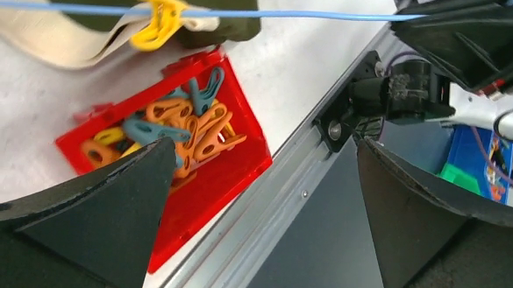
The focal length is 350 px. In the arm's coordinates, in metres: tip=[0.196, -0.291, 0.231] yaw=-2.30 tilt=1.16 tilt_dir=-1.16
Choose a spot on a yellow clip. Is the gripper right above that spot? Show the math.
Yellow clip: pixel (168, 7)
Where the gripper would land: (122, 141)
Gap right in the image ~ -0.012 m (measured in the arm's xy plane; from this camera angle, the point appears right of the landing spot)
Gap up in the image ~ 0.081 m
Image right, in the arm's axes = (cos(yaw), sin(yaw)) = (cos(-2.30), sin(-2.30)) = (-0.666, -0.746)
Image up, in the arm's axes = (-sin(yaw), cos(yaw)) = (0.746, -0.666)
Move = gap right * image right + gap up * image up = -0.012 * (-0.666, -0.746) + 0.081 * (0.746, -0.666) = (0.068, -0.045) m
Target = tip + move = (0.196, -0.291) + (0.068, -0.045) = (0.264, -0.336) m
Length of the move = sqrt(0.068**2 + (-0.045)**2) = 0.082 m
Lined up (within 0.02 m)? 0.082 >= 0.02, so no
